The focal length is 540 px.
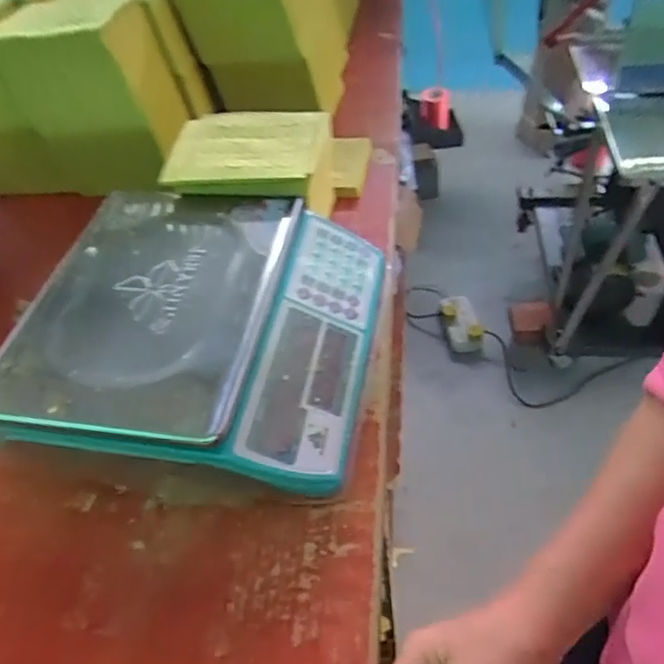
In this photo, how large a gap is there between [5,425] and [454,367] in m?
1.301

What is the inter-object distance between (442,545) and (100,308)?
1028 millimetres

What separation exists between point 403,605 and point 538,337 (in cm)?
74.2

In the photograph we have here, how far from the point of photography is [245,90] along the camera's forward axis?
0.896m

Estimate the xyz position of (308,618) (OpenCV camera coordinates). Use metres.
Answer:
(-0.018, 0.220, 0.415)

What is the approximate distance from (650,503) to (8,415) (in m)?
0.478

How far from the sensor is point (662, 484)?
0.356 m

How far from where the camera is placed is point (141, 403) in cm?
43.1

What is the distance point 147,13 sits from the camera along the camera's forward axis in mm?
658

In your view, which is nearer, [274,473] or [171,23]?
[274,473]

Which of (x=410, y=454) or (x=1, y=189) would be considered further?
(x=410, y=454)

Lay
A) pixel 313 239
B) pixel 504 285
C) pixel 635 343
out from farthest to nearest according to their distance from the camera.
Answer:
pixel 504 285 → pixel 635 343 → pixel 313 239

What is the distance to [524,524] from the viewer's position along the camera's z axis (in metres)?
1.242

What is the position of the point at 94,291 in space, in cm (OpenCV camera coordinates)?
(-22.4, -3.9, 51.1)

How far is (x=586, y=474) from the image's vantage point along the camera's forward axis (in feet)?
4.025

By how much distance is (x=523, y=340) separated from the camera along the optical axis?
1473 millimetres

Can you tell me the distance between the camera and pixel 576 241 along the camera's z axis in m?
1.356

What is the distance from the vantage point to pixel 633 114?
1208 mm

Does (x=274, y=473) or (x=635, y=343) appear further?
(x=635, y=343)

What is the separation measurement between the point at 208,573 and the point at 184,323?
0.691 feet

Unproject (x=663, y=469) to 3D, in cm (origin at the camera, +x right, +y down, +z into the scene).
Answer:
(22.1, 9.2, 36.1)

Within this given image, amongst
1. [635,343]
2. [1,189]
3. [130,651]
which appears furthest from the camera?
[635,343]

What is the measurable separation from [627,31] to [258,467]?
1392 mm
